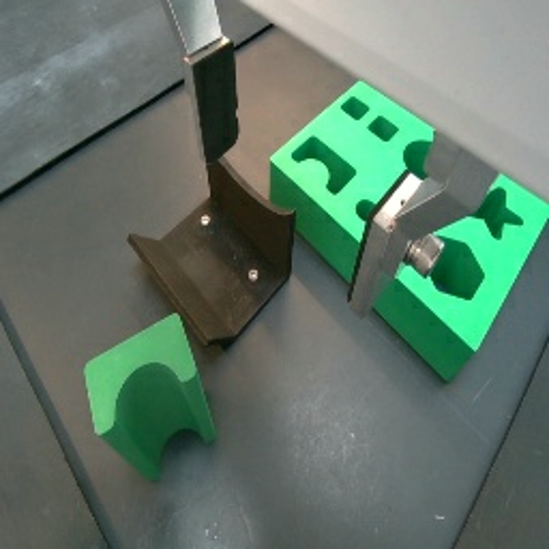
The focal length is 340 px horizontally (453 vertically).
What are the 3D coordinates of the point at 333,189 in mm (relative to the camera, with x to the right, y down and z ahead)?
(75, -73, 386)

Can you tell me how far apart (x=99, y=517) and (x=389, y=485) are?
222 mm

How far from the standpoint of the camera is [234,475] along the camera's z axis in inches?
10.33

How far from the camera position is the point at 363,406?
28.7cm

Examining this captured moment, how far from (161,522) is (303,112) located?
39.4cm

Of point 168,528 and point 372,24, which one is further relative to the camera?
point 168,528

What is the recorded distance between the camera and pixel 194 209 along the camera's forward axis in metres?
0.383

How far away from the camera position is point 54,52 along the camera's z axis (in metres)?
0.407

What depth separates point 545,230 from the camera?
37.1 cm

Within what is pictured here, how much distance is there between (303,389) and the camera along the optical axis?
0.961 feet

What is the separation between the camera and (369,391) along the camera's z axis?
0.292 meters

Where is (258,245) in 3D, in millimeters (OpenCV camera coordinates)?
(-10, -22, 349)

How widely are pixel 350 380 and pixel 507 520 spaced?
0.127 m

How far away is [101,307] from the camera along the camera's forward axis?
12.85 inches

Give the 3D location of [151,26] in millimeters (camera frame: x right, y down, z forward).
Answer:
(-163, -259, 461)

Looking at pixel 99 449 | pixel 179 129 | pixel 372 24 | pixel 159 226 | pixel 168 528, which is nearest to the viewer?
pixel 372 24

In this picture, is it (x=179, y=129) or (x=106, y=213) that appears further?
(x=179, y=129)

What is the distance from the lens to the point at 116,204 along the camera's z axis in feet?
1.263

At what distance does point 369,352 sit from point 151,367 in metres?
0.197

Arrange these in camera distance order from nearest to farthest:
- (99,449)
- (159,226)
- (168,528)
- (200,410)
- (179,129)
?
(200,410) < (168,528) < (99,449) < (159,226) < (179,129)

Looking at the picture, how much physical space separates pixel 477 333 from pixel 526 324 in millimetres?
104

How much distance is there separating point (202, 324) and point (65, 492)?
0.437 feet

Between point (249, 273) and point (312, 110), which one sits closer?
point (249, 273)
